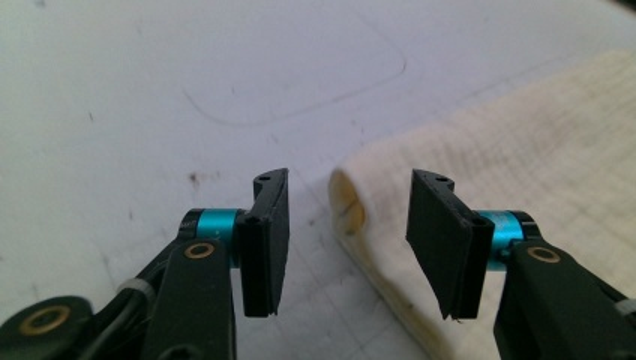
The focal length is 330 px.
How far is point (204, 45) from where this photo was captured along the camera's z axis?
0.191 metres

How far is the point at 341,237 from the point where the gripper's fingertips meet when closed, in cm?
2.4

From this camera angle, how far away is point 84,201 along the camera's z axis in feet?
0.401

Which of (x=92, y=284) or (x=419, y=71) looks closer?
(x=92, y=284)

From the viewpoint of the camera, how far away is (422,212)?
9.3 cm

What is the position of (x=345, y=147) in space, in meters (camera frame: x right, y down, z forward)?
(0.014, -0.016, 0.163)

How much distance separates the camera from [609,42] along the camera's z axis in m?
0.306

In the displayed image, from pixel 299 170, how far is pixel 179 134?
5.8 cm

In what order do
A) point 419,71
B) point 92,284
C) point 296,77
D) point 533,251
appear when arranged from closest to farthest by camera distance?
point 533,251, point 92,284, point 296,77, point 419,71

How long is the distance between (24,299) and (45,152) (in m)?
0.061

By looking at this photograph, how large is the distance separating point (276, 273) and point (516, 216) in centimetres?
6.1

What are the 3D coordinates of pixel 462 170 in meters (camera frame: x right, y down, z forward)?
(0.074, -0.005, 0.166)

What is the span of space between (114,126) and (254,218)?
0.361 ft

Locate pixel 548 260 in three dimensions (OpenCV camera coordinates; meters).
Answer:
(0.046, 0.016, 0.065)

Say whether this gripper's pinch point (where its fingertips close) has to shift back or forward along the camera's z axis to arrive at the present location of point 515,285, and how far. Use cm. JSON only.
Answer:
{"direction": "back", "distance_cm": 4.9}

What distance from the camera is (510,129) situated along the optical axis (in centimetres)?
19.3

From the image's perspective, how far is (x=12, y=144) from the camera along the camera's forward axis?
0.430 feet

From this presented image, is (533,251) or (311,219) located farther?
(311,219)

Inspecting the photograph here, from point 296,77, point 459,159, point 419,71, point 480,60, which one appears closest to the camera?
point 459,159

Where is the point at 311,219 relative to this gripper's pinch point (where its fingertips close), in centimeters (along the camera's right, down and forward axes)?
(-1.2, 0.9, 2.2)

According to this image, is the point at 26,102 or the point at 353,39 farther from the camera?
the point at 353,39

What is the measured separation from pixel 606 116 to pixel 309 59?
21.1cm

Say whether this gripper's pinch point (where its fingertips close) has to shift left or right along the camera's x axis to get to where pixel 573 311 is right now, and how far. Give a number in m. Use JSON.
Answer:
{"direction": "right", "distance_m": 0.031}

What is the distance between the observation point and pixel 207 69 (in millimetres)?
179

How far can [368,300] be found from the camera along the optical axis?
12.0 centimetres

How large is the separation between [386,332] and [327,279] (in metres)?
0.027

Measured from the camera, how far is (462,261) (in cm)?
7.1
